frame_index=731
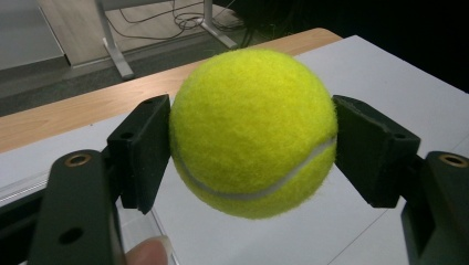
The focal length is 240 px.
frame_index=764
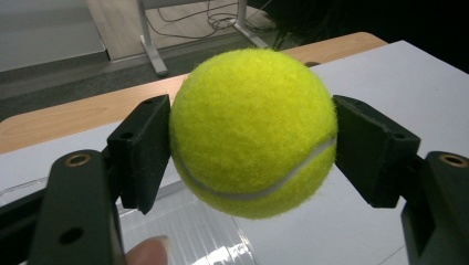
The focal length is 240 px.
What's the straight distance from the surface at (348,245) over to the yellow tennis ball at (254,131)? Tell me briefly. Around 23.9 cm, point to point.
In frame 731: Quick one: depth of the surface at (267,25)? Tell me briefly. About 192.7 cm.
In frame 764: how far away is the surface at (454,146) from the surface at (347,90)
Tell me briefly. Somewhere around 17.1 cm.
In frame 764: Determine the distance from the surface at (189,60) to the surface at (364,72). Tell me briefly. Around 145.5 cm, point to point.
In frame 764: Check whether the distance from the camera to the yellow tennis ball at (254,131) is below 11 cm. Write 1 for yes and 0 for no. 1
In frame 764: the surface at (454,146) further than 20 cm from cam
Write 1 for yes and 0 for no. 1
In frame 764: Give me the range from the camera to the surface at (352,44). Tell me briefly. 58.8 cm or so.
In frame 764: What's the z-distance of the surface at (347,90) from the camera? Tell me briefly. It's roughly 42.3 cm from the lens.
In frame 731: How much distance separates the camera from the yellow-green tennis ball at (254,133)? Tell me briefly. Close to 6.4 cm.
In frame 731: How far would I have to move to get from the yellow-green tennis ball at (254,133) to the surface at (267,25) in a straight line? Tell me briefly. It's about 206.8 cm.
